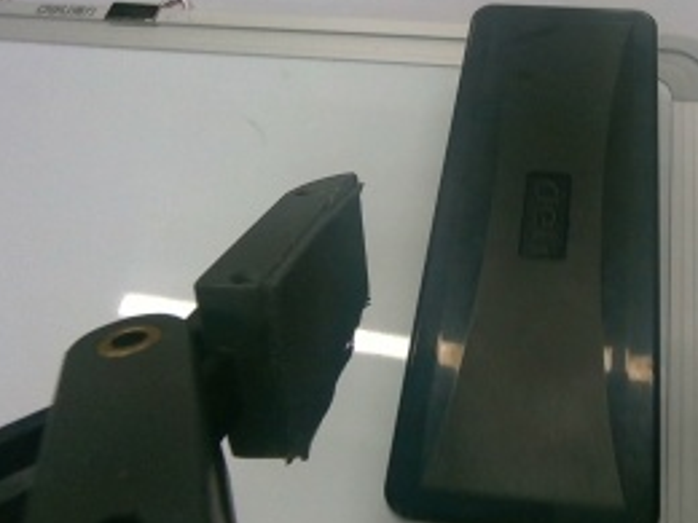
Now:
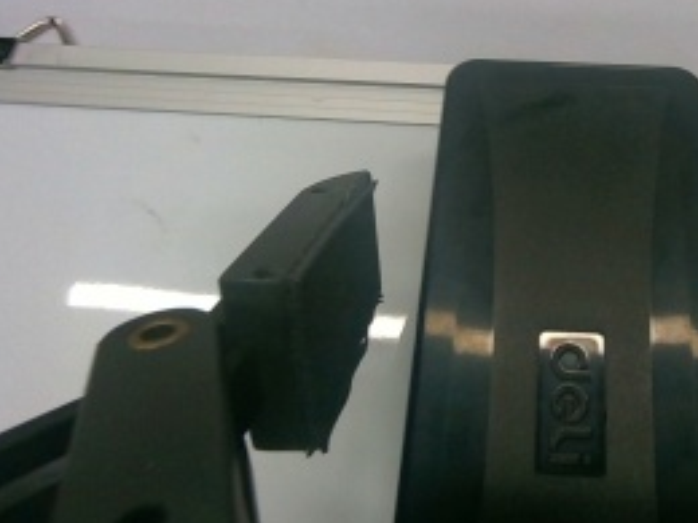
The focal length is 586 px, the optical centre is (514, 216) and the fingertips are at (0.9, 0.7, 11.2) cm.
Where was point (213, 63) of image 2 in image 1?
[300, 22]
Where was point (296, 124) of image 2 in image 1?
[361, 67]
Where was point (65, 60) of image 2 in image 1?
[194, 19]
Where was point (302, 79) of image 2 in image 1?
[365, 34]
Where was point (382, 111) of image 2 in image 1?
[422, 57]
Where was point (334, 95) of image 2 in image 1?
[388, 44]
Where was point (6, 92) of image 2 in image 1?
[150, 42]
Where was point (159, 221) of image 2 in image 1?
[262, 135]
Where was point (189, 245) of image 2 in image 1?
[281, 152]
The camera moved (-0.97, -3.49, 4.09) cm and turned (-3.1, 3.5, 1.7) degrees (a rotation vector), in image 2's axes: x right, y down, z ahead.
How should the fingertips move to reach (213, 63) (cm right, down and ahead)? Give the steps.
Same point in image 1: (300, 22)
Lens distortion: small
With the camera's turn undone = (300, 22) rotated by (3.1, -3.5, -1.7) degrees = (247, -12)
Parallax in y = -12 - 63 = -75 px
Pixels from centre = -12 - 216 = -228 px
Depth = (focal length * move down - pixels from centre * move ahead) / parallax = (586 * (-3.49) - (-228) * 4.09) / (-75) = (-2045.14 - (-932.52)) / (-75) = -1112.62 / (-75) = 14.8 cm
Right of the camera = (x - centre x) * depth / focal length = (213 - 514) * 14.8 / 586 = -7.6 cm
Down from the camera = (y - centre y) * depth / focal length = (63 - 216) * 14.8 / 586 = -3.9 cm
From the fingertips = (right, down, depth) - fingertips = (-7.6, -3.9, 14.8) - (0.9, 0.7, 11.2) = (-8.5, -4.6, 3.6) cm
Would the fingertips close on that exact spot? no
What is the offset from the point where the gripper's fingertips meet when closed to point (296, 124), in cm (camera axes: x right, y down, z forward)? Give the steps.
Same point in image 1: (361, 67)
Lens distortion: small
With the camera's turn undone = (361, 67) rotated by (3.1, -3.5, -1.7) degrees = (314, 35)
Parallax in y = 35 - 124 = -89 px
Pixels from centre = 35 - 216 = -181 px
Depth = (focal length * move down - pixels from centre * move ahead) / parallax = (586 * (-3.49) - (-181) * 4.09) / (-89) = (-2045.14 - (-740.29)) / (-89) = -1304.85 / (-89) = 14.7 cm
Right of the camera = (x - centre x) * depth / focal length = (296 - 514) * 14.7 / 586 = -5.5 cm
Down from the camera = (y - centre y) * depth / focal length = (124 - 216) * 14.7 / 586 = -2.3 cm
From the fingertips = (right, down, depth) - fingertips = (-5.5, -2.3, 14.7) - (0.9, 0.7, 11.2) = (-6.4, -3.0, 3.5) cm
Would the fingertips close on that exact spot? no
